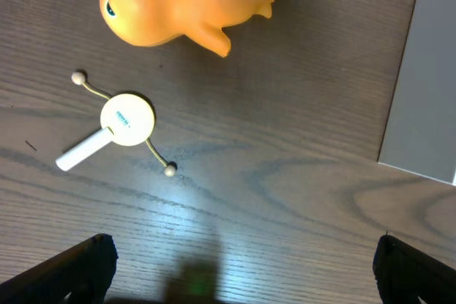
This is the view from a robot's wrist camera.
In the pointing direction, the distance still to close between the jaws and the yellow toy at pixel <148, 22> is 162mm.
Aiming the tool tip at the yellow toy at pixel <148, 22> without moving forward requires 71mm left and 70mm up.
